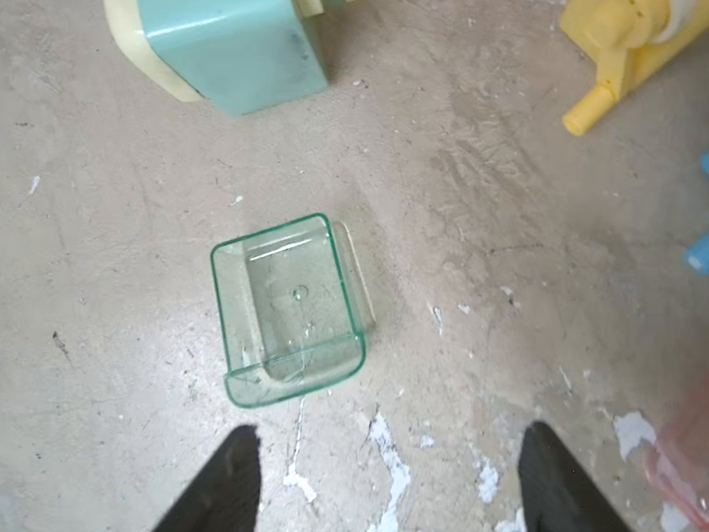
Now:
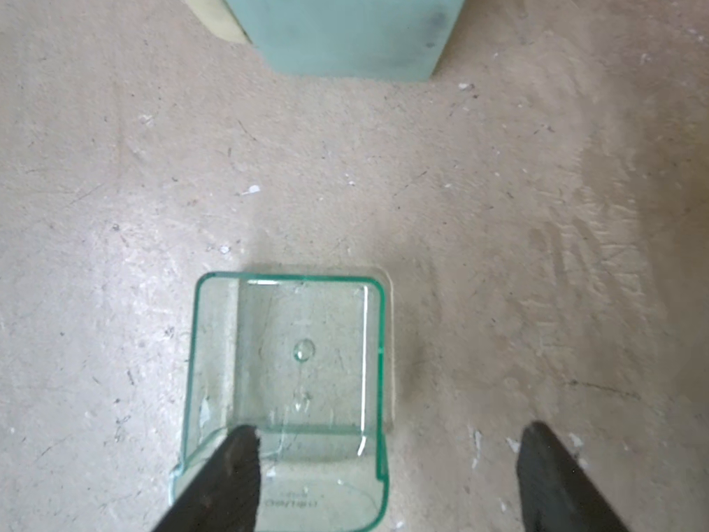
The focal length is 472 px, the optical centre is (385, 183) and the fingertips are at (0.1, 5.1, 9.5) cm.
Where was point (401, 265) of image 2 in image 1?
[349, 213]
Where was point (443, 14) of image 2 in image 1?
[295, 34]
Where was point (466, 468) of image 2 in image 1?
[435, 337]
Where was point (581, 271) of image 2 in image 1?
[473, 174]
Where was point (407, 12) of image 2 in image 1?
[275, 40]
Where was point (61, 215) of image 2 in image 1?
[119, 261]
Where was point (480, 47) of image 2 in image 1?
[360, 54]
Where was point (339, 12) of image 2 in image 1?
[241, 55]
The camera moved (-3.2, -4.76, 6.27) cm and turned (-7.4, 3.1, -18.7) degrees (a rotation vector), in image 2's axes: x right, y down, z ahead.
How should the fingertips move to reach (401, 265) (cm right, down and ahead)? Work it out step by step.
In image 1: (349, 213)
Lens distortion: small
Without the rotation = (349, 213) rotated by (7.4, -3.1, 18.7) degrees = (326, 136)
Shift in y = 136 - 265 = -129 px
Pixels from centre = 136 - 183 = -47 px
Depth = (focal length * move down - pixels from centre * move ahead) / shift = (472 * (-4.76) - (-47) * 6.27) / (-129) = (-2246.72 - (-294.69)) / (-129) = -1952.03 / (-129) = 15.1 cm
Right of the camera = (x - centre x) * depth / focal length = (401 - 385) * 15.1 / 472 = 0.5 cm
Down from the camera = (y - centre y) * depth / focal length = (265 - 183) * 15.1 / 472 = 2.6 cm
Offset = (right, down, depth) - fingertips = (0.5, 2.6, 15.1) - (0.1, 5.1, 9.5) = (0.4, -2.5, 5.6) cm
Between the fingers? no
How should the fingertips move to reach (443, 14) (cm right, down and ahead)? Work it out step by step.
In image 1: (295, 34)
Lens distortion: small
Without the rotation = (295, 34) rotated by (7.4, -3.1, 18.7) degrees = (329, -64)
Shift in x = 329 - 443 = -114 px
Pixels from centre = 329 - 385 = -56 px
Depth = (focal length * move right - pixels from centre * move ahead) / shift = (472 * (-3.2) - (-56) * 6.27) / (-114) = (-1510.4 - (-351.12)) / (-114) = -1159.28 / (-114) = 10.2 cm
Right of the camera ≈ 1.3 cm
Down from the camera ≈ -3.4 cm
Offset = (right, down, depth) - fingertips = (1.3, -3.4, 10.2) - (0.1, 5.1, 9.5) = (1.2, -8.5, 0.7) cm
Between the fingers? no
